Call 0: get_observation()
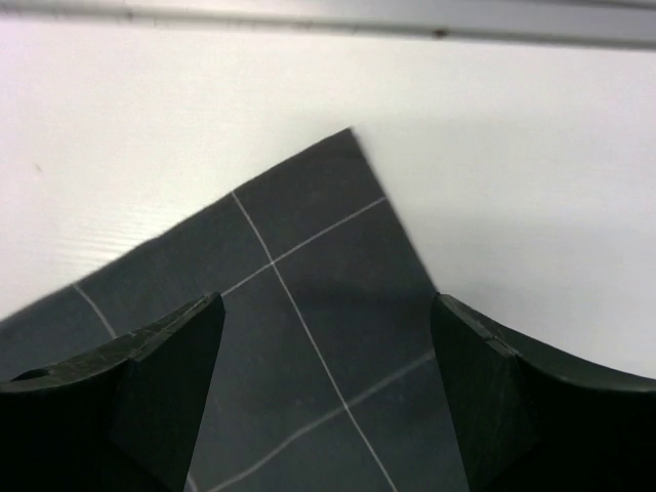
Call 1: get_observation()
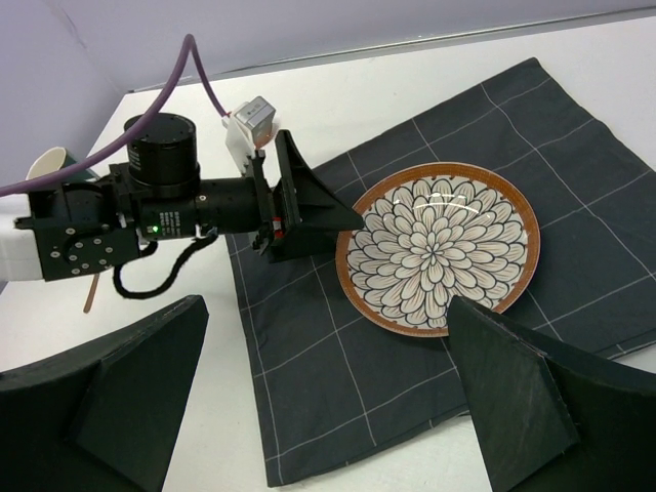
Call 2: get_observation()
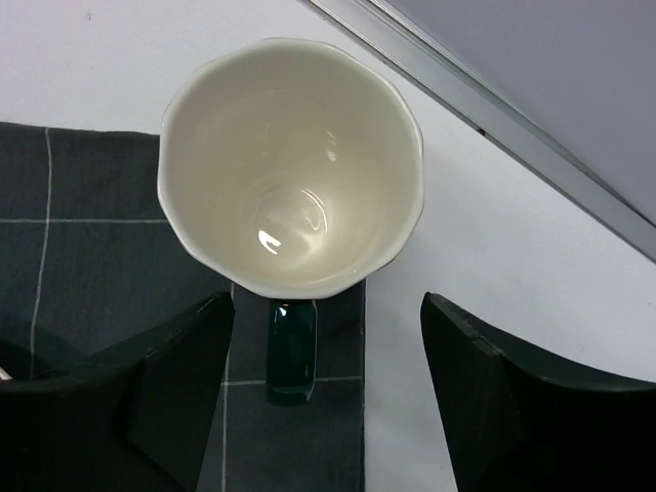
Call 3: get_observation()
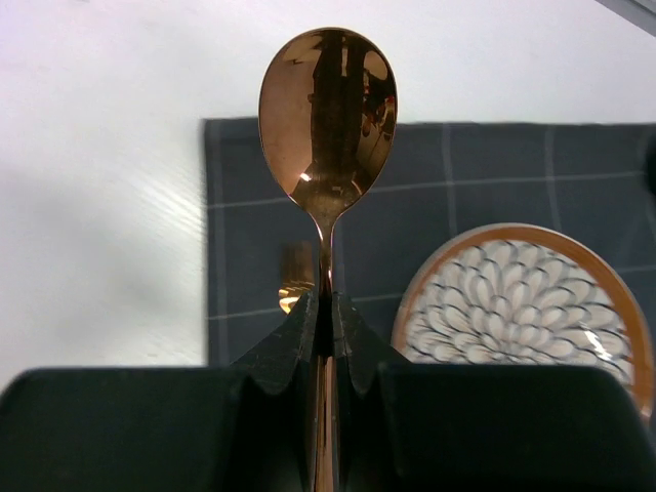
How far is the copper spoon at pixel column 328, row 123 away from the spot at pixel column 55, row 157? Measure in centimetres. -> 30.4 centimetres
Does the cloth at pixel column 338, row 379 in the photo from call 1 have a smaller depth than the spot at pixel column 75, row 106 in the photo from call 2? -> No
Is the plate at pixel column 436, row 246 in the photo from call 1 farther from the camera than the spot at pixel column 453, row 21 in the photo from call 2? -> Yes
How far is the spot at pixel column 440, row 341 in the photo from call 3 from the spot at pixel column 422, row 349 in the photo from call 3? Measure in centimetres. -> 1.7 centimetres
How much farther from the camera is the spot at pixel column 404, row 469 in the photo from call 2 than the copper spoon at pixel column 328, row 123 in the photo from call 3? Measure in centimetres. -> 10.3 centimetres
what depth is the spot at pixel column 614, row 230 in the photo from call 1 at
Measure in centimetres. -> 38.4 centimetres
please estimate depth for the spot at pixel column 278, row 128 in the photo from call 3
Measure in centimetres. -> 11.9 centimetres
